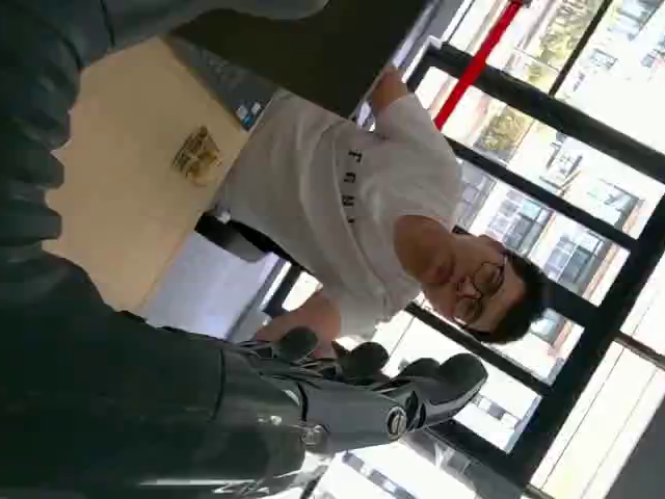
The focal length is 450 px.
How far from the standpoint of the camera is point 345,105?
1.261ft

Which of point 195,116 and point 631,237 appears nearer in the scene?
point 195,116

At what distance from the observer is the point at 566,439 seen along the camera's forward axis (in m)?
3.23

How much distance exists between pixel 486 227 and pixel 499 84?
1136mm

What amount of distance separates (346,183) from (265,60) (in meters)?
0.49

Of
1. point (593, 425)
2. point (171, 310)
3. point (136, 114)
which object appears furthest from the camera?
point (593, 425)

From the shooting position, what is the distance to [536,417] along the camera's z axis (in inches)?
126.35

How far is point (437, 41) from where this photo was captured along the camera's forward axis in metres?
3.60

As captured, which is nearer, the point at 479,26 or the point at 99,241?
the point at 99,241

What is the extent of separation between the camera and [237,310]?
11.273ft

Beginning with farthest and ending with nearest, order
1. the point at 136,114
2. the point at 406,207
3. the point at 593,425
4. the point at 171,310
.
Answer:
the point at 593,425, the point at 171,310, the point at 406,207, the point at 136,114

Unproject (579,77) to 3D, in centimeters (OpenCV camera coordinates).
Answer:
(193.4, -134.8, 336.9)

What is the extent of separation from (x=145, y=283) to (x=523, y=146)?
11.057ft

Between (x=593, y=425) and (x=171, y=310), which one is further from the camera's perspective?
(x=593, y=425)

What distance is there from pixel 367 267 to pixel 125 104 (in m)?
0.53

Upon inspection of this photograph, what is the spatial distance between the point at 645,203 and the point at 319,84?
11.971ft

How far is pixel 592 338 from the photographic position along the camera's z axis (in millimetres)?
3147

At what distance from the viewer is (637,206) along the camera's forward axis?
318.9 centimetres

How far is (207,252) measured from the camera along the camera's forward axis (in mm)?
2542

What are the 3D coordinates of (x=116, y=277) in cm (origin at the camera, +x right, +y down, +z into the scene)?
(-30.3, 3.9, 65.7)

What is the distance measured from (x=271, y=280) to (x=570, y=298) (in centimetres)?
231.2

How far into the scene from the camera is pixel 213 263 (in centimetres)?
268.0

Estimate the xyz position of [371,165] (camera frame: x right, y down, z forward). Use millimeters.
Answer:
(78, -164, 881)
